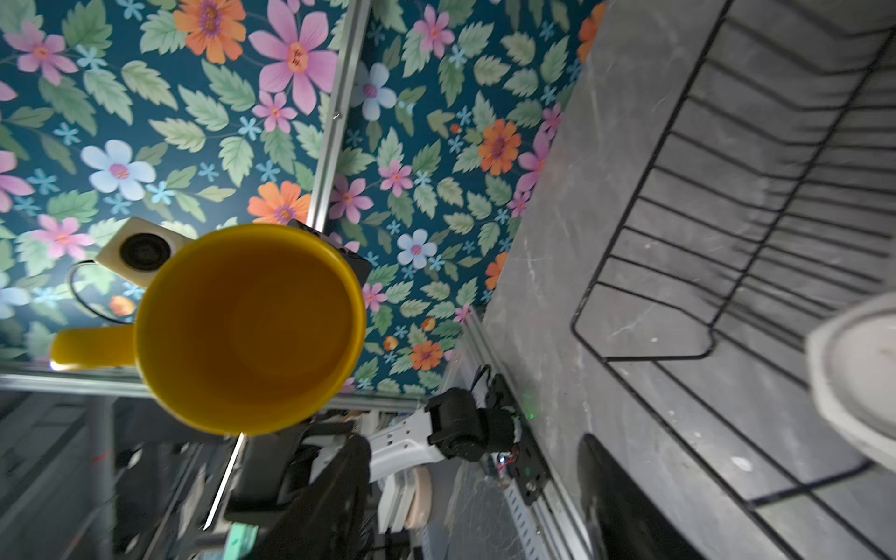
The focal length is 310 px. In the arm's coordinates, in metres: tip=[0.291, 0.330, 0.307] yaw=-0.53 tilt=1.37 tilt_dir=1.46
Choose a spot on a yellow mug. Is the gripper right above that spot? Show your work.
Yellow mug: pixel (244, 339)
Going straight down, the gripper lands at: (865, 479)
Offset right in the image ≈ -0.087 m
Offset up in the image ≈ 0.053 m
Image right, in the arm's axes = (cos(yaw), sin(yaw)) = (cos(-0.53), sin(-0.53)) = (0.863, -0.506)
Image up, in the arm's axes = (-sin(yaw), cos(yaw)) = (0.506, 0.863)
Move = offset right × image right + offset up × image up = -0.087 × (0.863, -0.506) + 0.053 × (0.506, 0.863) = (-0.048, 0.090) m
Goal = tip + move = (0.291, 0.330) + (-0.048, 0.090) = (0.243, 0.420) m
Distance to move = √((-0.048)² + 0.090²) = 0.102 m
Lined up (within 0.02 m)? 0.102 ≥ 0.02, so no
